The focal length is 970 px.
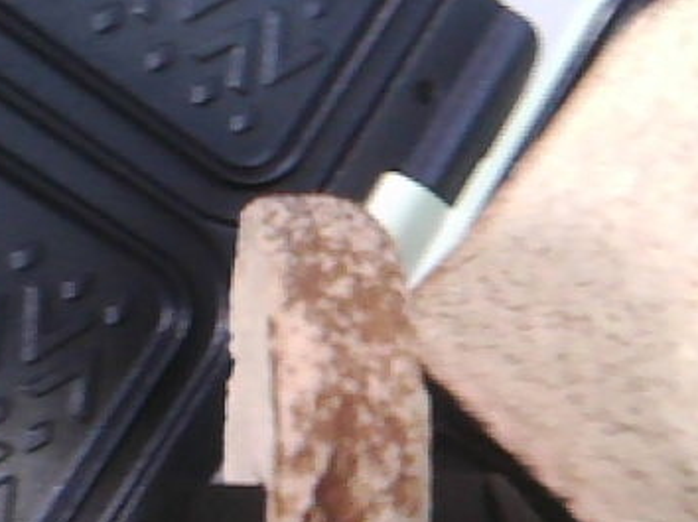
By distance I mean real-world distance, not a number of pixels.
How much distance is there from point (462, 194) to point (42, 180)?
4.01 inches

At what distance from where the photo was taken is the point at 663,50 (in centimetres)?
20.1

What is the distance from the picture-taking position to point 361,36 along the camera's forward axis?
242 millimetres

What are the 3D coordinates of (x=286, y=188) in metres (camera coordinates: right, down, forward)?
(-0.015, -0.018, 0.236)

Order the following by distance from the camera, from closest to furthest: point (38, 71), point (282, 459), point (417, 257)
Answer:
point (282, 459)
point (38, 71)
point (417, 257)

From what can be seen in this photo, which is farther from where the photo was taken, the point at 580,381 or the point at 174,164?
the point at 174,164

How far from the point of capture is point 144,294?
0.226 m

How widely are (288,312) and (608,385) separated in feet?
0.293

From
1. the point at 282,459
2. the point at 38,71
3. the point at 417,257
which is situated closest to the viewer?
the point at 282,459

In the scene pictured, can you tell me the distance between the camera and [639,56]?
205 mm

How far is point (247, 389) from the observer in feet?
0.408

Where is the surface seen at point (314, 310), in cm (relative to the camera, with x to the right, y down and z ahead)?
(-0.3, 0.5, 9.3)

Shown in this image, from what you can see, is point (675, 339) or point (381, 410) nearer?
point (381, 410)

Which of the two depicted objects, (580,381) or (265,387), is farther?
(580,381)

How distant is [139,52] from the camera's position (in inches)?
8.70

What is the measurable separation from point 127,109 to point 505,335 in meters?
0.100

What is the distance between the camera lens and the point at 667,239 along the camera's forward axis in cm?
17.4

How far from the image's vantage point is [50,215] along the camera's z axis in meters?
0.216

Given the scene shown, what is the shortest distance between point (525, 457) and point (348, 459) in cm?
8.8

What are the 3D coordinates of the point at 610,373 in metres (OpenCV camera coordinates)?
(0.044, 0.019, 0.166)

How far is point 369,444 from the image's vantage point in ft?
0.288
